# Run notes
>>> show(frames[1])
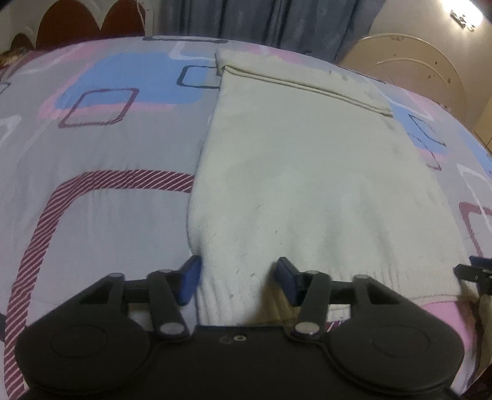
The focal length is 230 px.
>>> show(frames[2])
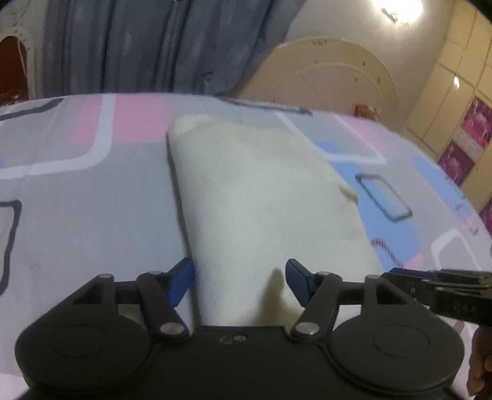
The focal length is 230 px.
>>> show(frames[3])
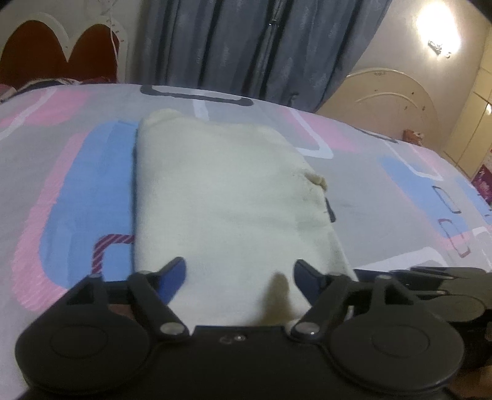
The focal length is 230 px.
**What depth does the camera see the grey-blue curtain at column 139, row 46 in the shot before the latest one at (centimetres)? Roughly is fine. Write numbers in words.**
eighty-five centimetres

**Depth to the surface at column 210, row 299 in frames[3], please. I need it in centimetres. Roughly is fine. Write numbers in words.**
thirteen centimetres

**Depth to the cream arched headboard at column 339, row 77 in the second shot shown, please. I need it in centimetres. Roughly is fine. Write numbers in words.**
one hundred thirty-seven centimetres

